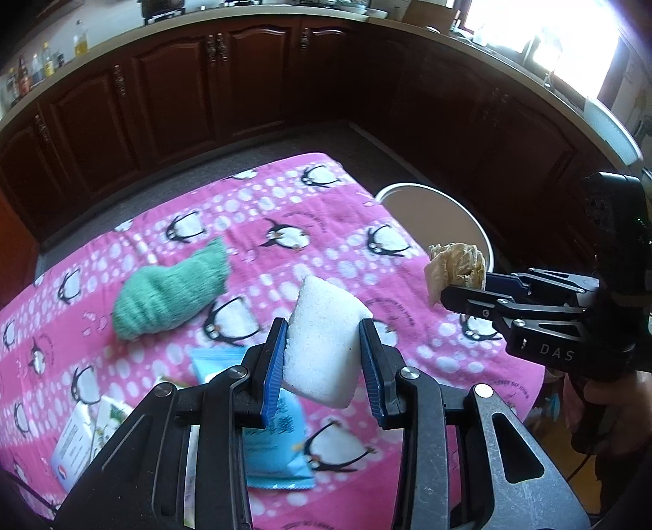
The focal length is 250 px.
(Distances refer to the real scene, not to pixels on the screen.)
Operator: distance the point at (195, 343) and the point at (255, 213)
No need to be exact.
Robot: about 17 cm
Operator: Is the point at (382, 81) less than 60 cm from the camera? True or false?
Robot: false
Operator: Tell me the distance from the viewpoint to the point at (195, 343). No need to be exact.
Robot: about 20 cm
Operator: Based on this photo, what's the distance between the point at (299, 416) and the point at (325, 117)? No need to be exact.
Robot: about 156 cm
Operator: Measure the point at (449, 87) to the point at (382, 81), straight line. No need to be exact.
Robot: about 41 cm
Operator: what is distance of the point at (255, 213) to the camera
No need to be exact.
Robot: about 29 cm
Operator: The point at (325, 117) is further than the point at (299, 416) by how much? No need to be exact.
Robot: about 119 cm
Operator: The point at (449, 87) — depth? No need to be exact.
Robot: about 79 cm
